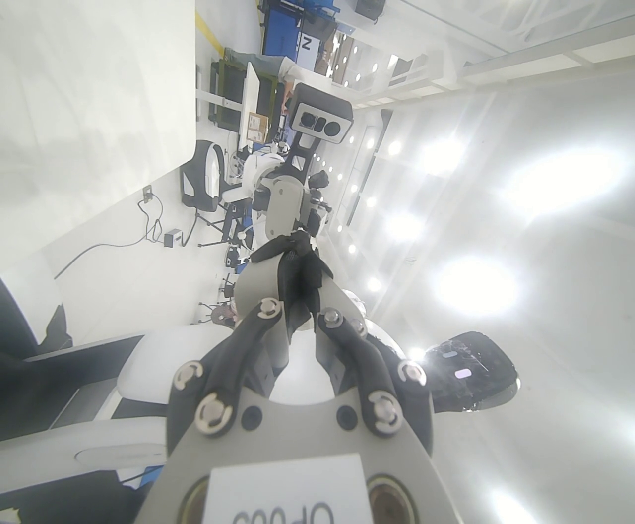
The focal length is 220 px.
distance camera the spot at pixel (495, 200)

264 cm

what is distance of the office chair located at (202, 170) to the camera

202 cm

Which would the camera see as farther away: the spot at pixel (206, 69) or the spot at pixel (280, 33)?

The spot at pixel (280, 33)

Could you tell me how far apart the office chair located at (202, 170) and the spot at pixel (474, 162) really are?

341 cm

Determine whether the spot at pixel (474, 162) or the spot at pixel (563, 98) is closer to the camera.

The spot at pixel (563, 98)

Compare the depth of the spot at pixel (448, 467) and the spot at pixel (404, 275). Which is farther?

The spot at pixel (404, 275)

